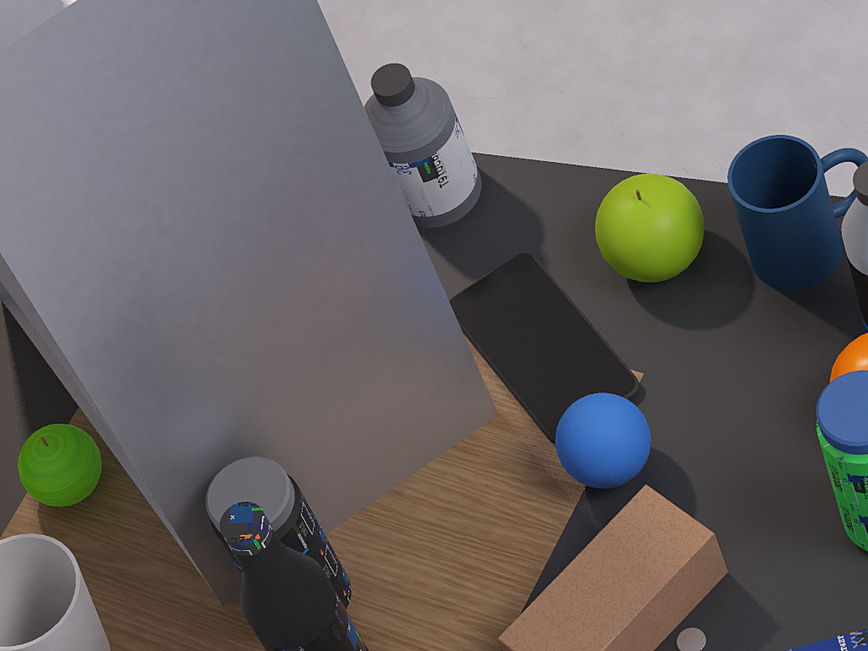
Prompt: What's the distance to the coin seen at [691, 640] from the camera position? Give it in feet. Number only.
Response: 7.1

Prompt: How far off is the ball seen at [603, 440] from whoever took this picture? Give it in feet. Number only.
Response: 7.2

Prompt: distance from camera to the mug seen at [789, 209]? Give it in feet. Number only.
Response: 7.3

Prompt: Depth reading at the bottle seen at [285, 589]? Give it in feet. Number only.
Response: 6.8

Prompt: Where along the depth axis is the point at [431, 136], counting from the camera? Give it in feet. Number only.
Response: 7.7

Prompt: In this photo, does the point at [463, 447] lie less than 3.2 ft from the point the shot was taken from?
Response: no

